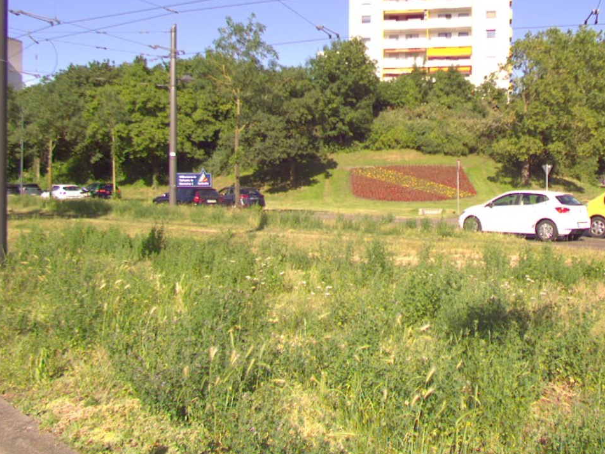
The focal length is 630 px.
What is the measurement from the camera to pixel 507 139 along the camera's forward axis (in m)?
50.7

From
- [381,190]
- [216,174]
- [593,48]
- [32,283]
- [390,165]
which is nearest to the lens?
[32,283]

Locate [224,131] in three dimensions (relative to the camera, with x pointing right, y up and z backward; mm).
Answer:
(-6738, 8216, -56765)

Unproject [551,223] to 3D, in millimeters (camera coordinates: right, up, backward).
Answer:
(6932, 62, -17014)

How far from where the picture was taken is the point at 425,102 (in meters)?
60.5

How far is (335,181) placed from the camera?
48704 millimetres

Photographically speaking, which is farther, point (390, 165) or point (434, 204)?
point (390, 165)

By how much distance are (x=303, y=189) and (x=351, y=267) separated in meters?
38.0

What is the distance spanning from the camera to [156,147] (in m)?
52.9

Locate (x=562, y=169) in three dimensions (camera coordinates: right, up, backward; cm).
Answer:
(2302, 489, -5391)

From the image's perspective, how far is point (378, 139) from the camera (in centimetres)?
5324

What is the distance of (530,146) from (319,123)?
1538 centimetres

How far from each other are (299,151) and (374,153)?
11411 millimetres

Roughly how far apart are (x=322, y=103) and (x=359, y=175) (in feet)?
24.0

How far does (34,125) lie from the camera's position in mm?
39942

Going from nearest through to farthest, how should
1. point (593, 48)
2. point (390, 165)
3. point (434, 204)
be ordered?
1. point (434, 204)
2. point (390, 165)
3. point (593, 48)

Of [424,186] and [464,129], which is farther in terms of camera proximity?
[464,129]

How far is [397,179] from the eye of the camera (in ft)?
155

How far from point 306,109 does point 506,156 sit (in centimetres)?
1439

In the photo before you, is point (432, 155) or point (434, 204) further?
point (432, 155)

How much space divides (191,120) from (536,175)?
29605 mm

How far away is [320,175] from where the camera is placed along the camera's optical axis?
50.2m

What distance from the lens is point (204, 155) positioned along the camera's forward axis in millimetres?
57194
